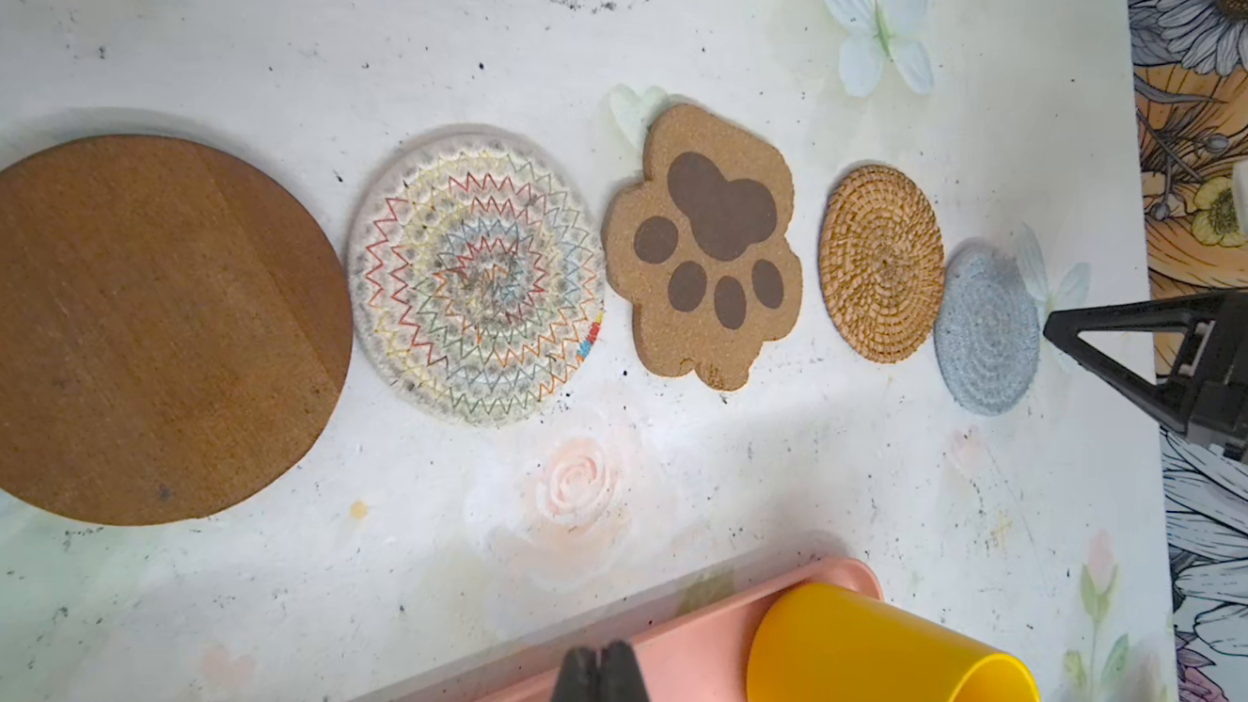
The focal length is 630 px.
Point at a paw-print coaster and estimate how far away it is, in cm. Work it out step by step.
Position in the image: (702, 261)
Endpoints: (650, 370), (764, 141)
Span in the image = √((764 - 650)² + (370 - 141)²) = 256 px
Physical span ≈ 12.6 cm
Distance from the camera = focal length × physical span / span in the image = 630 × 12.6 / 256 = 31.0 cm
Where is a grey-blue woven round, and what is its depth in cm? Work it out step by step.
Position in the image: (984, 335)
Endpoints: (972, 411), (1005, 254)
Span in the image = √((1005 - 972)² + (411 - 254)²) = 160 px
Physical span ≈ 10.5 cm
Distance from the camera = focal length × physical span / span in the image = 630 × 10.5 / 160 = 41.3 cm
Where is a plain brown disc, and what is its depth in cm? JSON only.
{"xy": [131, 315], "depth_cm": 18.8}
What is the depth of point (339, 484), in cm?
22.5
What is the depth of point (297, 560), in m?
0.22
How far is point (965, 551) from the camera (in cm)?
40.7
